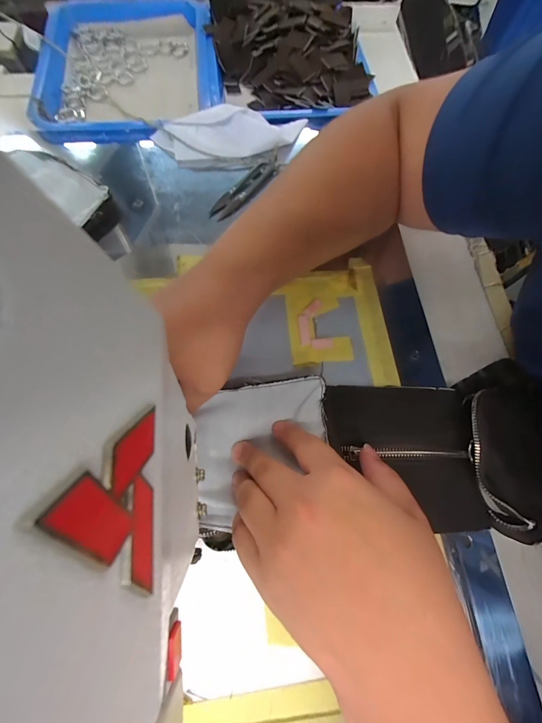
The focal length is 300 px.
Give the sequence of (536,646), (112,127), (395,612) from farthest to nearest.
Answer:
1. (112,127)
2. (536,646)
3. (395,612)

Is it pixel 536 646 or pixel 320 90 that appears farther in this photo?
pixel 320 90

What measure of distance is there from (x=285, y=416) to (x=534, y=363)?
8.65 inches

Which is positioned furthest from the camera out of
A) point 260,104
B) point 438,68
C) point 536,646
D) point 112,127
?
point 438,68

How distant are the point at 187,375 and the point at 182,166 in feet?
0.973

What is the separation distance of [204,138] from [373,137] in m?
0.210

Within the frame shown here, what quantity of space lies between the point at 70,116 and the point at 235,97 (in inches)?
8.81

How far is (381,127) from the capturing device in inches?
10.62

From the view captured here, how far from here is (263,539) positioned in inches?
6.68

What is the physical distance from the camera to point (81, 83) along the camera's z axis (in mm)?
423

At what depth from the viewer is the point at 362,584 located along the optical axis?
14.3cm

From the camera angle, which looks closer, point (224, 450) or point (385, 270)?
point (224, 450)

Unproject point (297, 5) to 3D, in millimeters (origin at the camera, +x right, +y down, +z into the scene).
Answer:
(38, -520, 450)

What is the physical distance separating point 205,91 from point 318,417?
1.527ft

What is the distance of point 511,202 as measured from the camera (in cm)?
22.7

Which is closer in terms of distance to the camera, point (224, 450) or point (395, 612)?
point (395, 612)

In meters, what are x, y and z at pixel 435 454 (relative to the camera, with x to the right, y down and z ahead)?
(0.135, 0.077, 0.252)

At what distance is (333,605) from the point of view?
143 mm

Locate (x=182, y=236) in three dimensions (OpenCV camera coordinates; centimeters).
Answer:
(-9.7, -13.6, 32.9)

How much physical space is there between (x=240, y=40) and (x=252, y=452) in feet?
1.822

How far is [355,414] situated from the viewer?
0.876 feet

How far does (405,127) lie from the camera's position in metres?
0.276

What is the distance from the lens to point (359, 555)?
0.149 m
